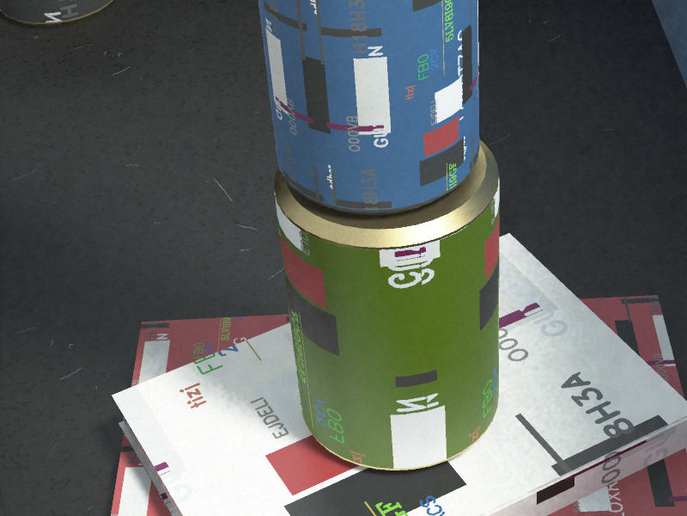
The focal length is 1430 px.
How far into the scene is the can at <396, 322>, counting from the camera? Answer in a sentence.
The camera sees the can at <396, 322> at a depth of 46.2 centimeters.
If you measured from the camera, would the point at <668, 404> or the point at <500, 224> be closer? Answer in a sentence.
Weighing the point at <668, 404> against the point at <500, 224> for camera distance, the nearer is the point at <668, 404>.
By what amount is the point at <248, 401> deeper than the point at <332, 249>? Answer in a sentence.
The point at <248, 401> is more remote from the camera than the point at <332, 249> by 9.6 centimeters.
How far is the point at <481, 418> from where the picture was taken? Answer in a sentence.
From the viewpoint of this photo, the point at <481, 418> is 51.0 centimeters away.
